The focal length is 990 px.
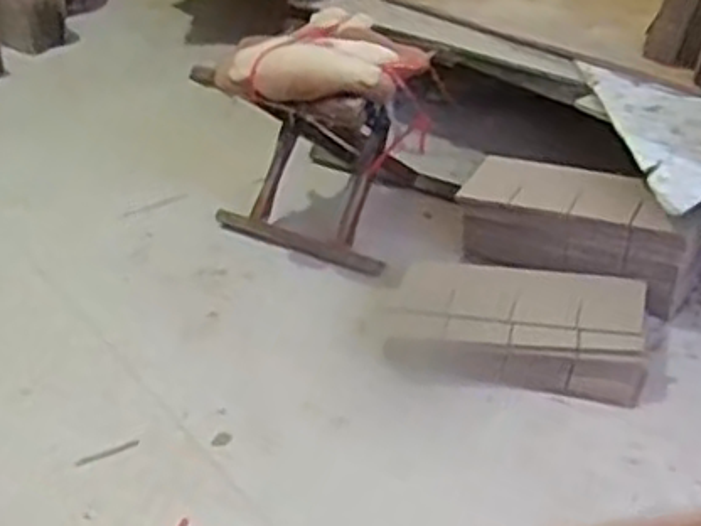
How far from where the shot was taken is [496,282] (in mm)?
1361

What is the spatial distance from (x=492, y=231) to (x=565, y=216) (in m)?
0.119

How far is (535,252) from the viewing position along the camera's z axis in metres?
1.420

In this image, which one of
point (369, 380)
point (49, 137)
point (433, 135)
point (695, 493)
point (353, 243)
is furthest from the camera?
point (49, 137)

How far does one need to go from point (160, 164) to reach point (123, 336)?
521mm

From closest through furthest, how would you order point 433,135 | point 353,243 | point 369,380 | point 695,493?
1. point 695,493
2. point 369,380
3. point 353,243
4. point 433,135

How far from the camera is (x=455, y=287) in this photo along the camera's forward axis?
53.67 inches

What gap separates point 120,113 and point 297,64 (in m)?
0.715

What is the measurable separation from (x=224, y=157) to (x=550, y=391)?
2.923ft

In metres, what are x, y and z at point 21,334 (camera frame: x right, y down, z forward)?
(-0.484, 0.105, 1.473)

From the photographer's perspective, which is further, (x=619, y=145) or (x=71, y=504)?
(x=619, y=145)

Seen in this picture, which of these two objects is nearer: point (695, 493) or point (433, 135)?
point (695, 493)

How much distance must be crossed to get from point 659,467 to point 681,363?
0.541ft

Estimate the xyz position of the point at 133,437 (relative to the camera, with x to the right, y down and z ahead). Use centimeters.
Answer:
(-27.8, 22.5, 128.4)

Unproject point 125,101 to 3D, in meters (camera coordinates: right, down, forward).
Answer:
(-0.477, -0.342, 2.119)

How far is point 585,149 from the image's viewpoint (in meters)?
1.527

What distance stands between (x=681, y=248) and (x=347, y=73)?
1.764 ft

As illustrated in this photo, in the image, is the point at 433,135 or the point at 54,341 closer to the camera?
the point at 54,341

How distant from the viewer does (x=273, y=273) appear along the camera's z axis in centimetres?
156.9

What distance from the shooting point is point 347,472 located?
1216 millimetres

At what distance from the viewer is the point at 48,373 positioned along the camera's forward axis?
1.388 m

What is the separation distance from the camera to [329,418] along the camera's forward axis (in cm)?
129.1

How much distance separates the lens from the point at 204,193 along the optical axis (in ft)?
6.011
